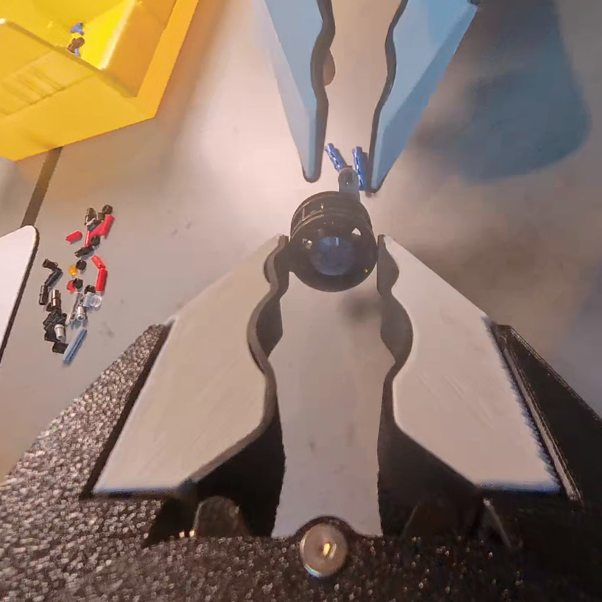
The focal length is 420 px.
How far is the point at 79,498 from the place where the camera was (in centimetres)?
6.6

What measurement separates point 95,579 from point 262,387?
0.120 ft

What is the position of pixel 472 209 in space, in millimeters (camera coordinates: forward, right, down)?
(155, 68, -36)

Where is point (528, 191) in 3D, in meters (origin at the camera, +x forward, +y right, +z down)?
(0.144, 0.084, -0.041)

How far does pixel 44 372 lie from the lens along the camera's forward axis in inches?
12.10

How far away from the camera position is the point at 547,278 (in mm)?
132

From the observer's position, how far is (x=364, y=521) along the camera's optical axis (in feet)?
0.477

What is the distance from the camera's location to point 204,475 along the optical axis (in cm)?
6.7

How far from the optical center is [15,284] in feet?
1.230

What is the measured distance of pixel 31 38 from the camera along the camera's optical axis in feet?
0.855

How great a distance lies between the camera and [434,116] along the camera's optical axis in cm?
17.9

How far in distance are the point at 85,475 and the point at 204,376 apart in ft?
0.080

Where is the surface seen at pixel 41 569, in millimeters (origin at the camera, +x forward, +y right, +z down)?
(58, -33, 34)

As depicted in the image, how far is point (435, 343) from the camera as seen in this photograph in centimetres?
8.8
